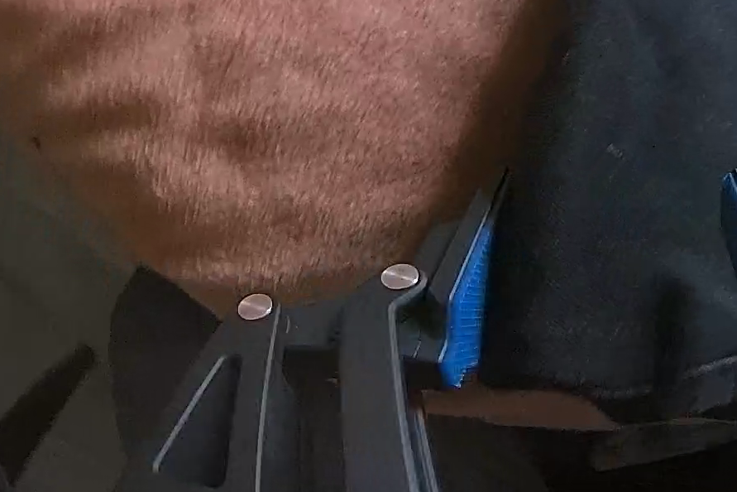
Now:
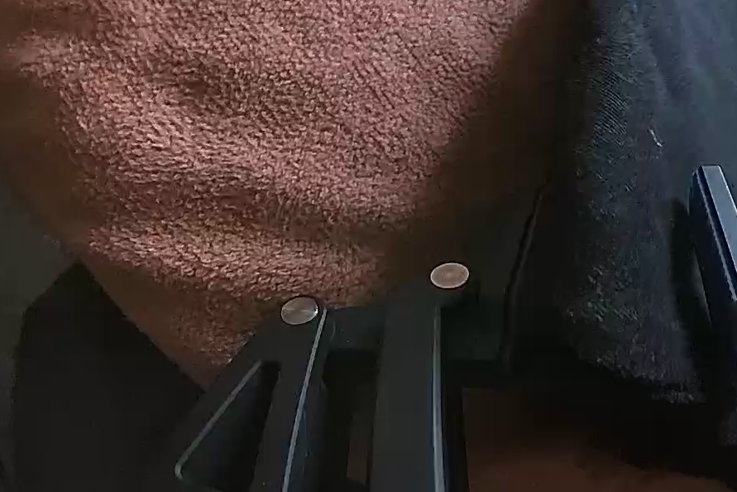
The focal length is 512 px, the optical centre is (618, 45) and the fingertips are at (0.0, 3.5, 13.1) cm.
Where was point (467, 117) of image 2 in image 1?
[476, 110]
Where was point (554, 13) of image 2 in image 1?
out of view
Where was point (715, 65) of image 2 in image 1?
out of view
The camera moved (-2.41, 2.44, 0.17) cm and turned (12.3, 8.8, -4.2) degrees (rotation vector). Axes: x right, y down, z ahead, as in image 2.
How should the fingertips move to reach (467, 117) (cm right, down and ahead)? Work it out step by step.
Match in image 1: (476, 110)
Lens distortion: small
Without the rotation = (476, 110) rotated by (-12.3, -8.8, 4.2) degrees = (367, 219)
Parallax in y = 219 − 117 = 102 px
Pixels from centre = 219 − 45 = 174 px
Depth = (focal length × move down − pixels from centre × move ahead) / parallax = (512 × 2.44 − 174 × 0.17) / 102 = (1249.28 − 29.58) / 102 = 1219.7 / 102 = 12.0 cm
Right of the camera ≈ -3.7 cm
Down from the camera ≈ 1.7 cm
From the fingertips = (right, down, depth) − fingertips = (-3.7, 1.7, 12.0) − (0.0, 3.5, 13.1) = (-3.7, -1.8, -1.1) cm
Between the fingers? no
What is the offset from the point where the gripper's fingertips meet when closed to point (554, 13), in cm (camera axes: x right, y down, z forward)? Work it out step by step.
Match in image 1: out of view, so can't triangulate
Depth ≈ 16.4 cm
Right of the camera = (x − centre x) × depth / focal length = (554 − 618) × 16.4 / 512 = -2.0 cm
Down from the camera = (y − centre y) × depth / focal length = (13 − 45) × 16.4 / 512 = -1.0 cm
From the fingertips = (right, down, depth) − fingertips = (-2.0, -1.0, 16.4) − (0.0, 3.5, 13.1) = (-2.0, -4.5, 3.3) cm
Between the fingers? no
